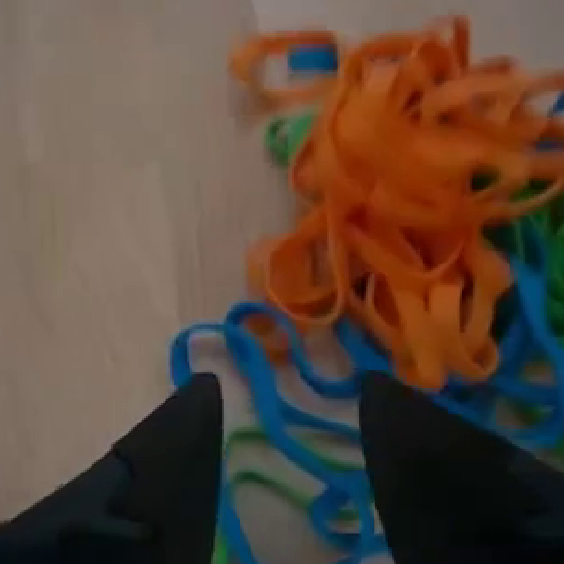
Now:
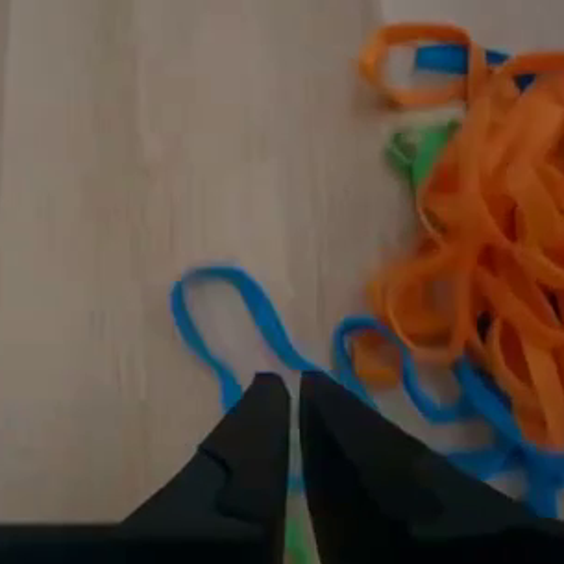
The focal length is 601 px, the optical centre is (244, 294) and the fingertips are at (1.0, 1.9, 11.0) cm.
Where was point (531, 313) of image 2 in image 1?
[400, 261]
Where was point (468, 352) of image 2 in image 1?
[350, 315]
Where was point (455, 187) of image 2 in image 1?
[312, 151]
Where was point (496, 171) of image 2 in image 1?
[346, 129]
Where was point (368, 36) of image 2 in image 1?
[244, 41]
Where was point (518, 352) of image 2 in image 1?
[389, 300]
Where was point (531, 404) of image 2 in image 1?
[402, 347]
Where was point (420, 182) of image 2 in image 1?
[291, 162]
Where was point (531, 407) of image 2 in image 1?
[402, 351]
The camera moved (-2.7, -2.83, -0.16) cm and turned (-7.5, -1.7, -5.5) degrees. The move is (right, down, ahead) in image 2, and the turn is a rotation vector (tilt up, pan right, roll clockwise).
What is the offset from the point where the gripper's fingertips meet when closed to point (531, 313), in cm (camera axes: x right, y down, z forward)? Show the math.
Same point in image 1: (400, 261)
Lens distortion: small
With the camera's turn undone = (400, 261) rotated by (7.5, 1.7, 5.5) degrees = (428, 197)
Shift in y = 197 − 313 = -116 px
Pixels from centre = 197 − 294 = -97 px
Depth = (focal length × move down − pixels from centre × move ahead) ÷ shift = (601 × (-2.83) − (-97) × (-0.16)) ÷ (-116) = (-1700.83 − 15.52) ÷ (-116) = -1716.35 ÷ (-116) = 14.8 cm
Right of the camera = (x − centre x) × depth ÷ focal length = (531 − 244) × 14.8 ÷ 601 = 7.1 cm
Down from the camera = (y − centre y) × depth ÷ focal length = (313 − 294) × 14.8 ÷ 601 = 0.5 cm
From the fingertips = (right, down, depth) − fingertips = (7.1, 0.5, 14.8) − (1.0, 1.9, 11.0) = (6.1, -1.4, 3.8) cm
Would closing now pinch that exact spot? no
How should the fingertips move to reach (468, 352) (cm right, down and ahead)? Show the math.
Same point in image 1: (350, 315)
Lens distortion: small
With the camera's turn undone = (350, 315) rotated by (7.5, 1.7, 5.5) degrees = (370, 247)
Shift in y = 247 − 352 = -105 px
Pixels from centre = 247 − 294 = -47 px
Depth = (focal length × move down − pixels from centre × move ahead) ÷ shift = (601 × (-2.83) − (-47) × (-0.16)) ÷ (-105) = (-1700.83 − 7.52) ÷ (-105) = -1708.35 ÷ (-105) = 16.3 cm
Right of the camera = (x − centre x) × depth ÷ focal length = (468 − 244) × 16.3 ÷ 601 = 6.1 cm
Down from the camera = (y − centre y) × depth ÷ focal length = (352 − 294) × 16.3 ÷ 601 = 1.6 cm
From the fingertips = (right, down, depth) − fingertips = (6.1, 1.6, 16.3) − (1.0, 1.9, 11.0) = (5.1, -0.3, 5.3) cm
Would closing now pinch that exact spot? no
